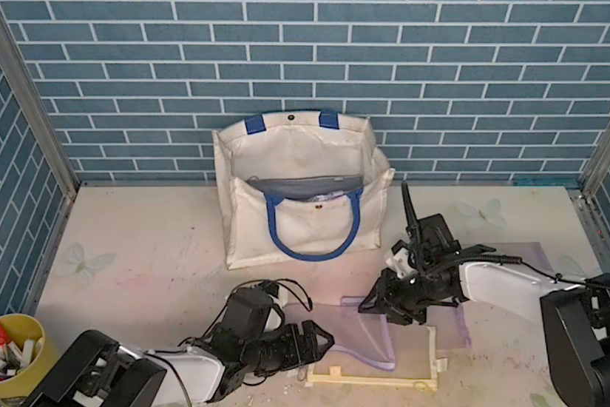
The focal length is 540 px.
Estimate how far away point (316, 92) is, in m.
1.084
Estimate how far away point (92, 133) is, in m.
1.161
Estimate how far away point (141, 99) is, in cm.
109.5
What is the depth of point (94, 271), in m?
1.082
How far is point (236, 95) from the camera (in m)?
1.092
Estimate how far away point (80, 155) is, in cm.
121.4
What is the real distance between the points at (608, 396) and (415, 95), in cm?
71.6
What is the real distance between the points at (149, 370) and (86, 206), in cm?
81.3
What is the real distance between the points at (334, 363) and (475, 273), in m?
0.339
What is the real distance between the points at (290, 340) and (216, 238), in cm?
37.0
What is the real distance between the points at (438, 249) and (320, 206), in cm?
21.1
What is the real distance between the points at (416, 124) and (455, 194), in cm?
19.6
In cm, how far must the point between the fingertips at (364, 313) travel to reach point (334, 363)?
10.5
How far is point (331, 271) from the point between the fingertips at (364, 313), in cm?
12.9
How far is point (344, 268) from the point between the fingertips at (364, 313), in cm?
12.9
